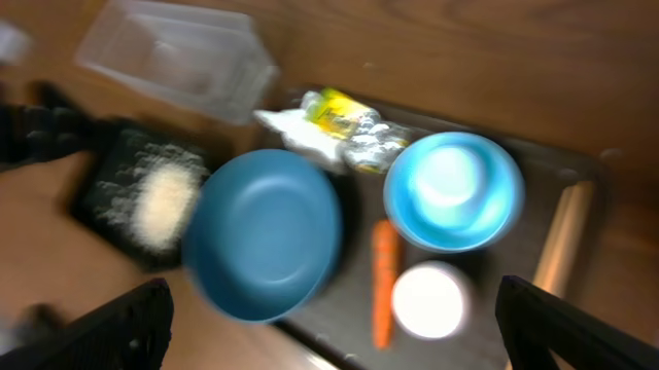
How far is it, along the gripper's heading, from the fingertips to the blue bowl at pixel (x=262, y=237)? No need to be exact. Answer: Approx. 12 in.
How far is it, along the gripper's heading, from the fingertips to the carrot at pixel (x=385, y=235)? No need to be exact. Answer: Approx. 9 in.
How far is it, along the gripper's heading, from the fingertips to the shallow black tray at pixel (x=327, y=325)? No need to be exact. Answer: Approx. 8 in.
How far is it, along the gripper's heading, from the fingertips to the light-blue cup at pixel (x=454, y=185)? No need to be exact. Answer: Approx. 7 in.
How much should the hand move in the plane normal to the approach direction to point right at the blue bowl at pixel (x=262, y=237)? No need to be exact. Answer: Left by 3 in; down by 7 in.
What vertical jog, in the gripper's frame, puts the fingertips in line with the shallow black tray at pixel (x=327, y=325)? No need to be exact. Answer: Down by 9 in.
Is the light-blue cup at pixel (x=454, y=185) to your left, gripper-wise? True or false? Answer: False.
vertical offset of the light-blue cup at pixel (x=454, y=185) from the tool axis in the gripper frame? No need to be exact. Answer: Down by 2 in.
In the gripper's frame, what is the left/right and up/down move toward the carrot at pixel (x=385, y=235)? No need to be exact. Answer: Right by 2 in; down by 5 in.
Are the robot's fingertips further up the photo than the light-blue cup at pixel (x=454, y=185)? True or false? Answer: False.
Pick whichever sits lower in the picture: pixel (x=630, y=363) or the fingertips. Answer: Pixel (x=630, y=363).
